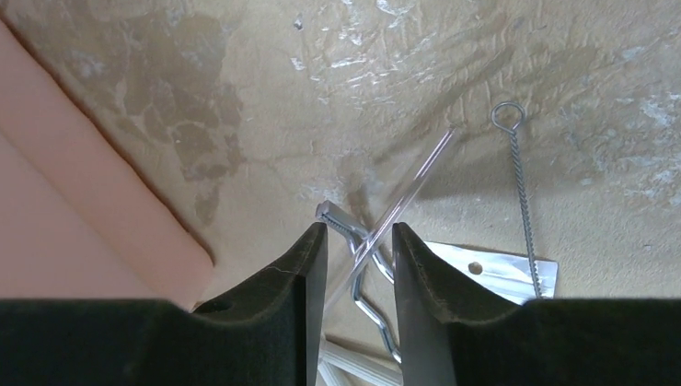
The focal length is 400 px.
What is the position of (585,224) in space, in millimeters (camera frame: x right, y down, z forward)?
(84, 11, 132)

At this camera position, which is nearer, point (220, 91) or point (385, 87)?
point (385, 87)

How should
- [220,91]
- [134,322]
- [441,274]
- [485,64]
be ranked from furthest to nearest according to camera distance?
[220,91] > [485,64] > [441,274] > [134,322]

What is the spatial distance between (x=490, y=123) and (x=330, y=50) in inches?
2.36

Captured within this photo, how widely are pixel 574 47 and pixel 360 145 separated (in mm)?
78

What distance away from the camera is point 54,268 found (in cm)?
17.8

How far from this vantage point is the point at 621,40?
0.330 feet

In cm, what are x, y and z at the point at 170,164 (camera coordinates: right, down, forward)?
(-8.8, -1.5, 21.2)

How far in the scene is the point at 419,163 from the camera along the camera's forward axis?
0.483 ft

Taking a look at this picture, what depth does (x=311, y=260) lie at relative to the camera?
0.105 metres

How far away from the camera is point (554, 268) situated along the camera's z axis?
0.145m

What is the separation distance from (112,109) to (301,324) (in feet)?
0.587

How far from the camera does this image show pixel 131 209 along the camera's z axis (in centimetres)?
21.3

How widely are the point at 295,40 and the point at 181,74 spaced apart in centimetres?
6.1

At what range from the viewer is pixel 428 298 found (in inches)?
3.07

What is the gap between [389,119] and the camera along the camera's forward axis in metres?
0.143

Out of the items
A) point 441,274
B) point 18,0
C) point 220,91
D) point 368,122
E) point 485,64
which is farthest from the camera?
point 18,0

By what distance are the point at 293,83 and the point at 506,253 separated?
0.105 m

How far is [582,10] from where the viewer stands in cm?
10.1

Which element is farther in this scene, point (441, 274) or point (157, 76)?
point (157, 76)

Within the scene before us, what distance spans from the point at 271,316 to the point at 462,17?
99 millimetres

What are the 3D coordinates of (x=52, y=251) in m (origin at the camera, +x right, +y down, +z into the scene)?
(-0.125, 0.026, 0.179)

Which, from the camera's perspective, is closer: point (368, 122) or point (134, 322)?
point (134, 322)
